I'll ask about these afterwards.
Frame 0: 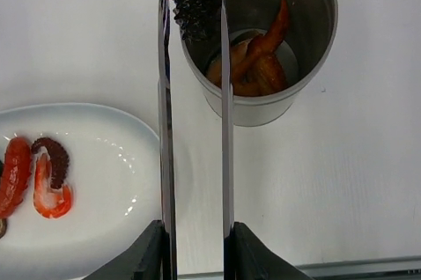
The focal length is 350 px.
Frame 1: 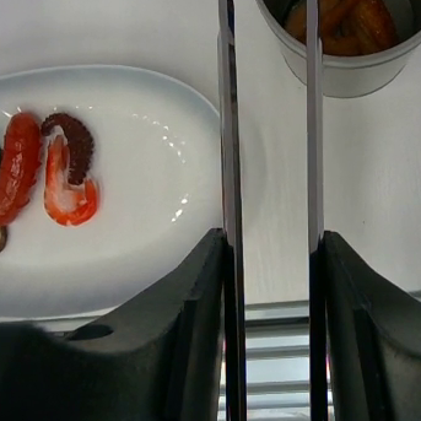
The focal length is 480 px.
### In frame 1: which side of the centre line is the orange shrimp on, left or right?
left

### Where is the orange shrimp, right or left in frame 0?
left

